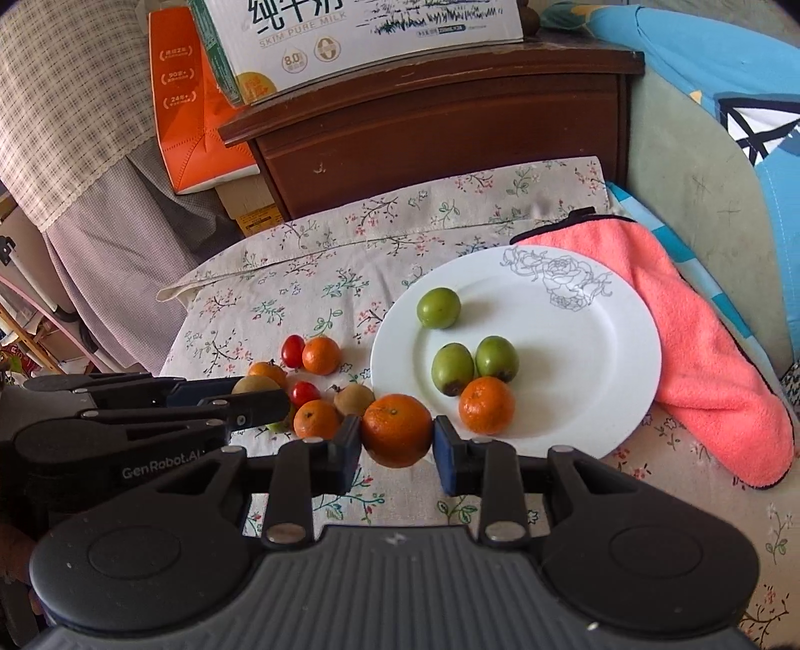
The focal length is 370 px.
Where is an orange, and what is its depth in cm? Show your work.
Location: (397, 429)
Opposite edges: (396, 394), (396, 468)
Size in pixels = 468 - 394 = 74 px
Actual size ≈ 2.8 cm
Distance from the camera = focal length · actual size / size in pixels = 370 · 2.8 / 74 = 14.0 cm
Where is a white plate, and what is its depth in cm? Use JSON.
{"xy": [575, 359], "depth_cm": 22.7}
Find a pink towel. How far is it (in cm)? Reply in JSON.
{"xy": [700, 350], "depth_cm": 18.9}
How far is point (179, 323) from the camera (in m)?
0.610
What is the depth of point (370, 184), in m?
0.412
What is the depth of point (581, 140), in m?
0.356
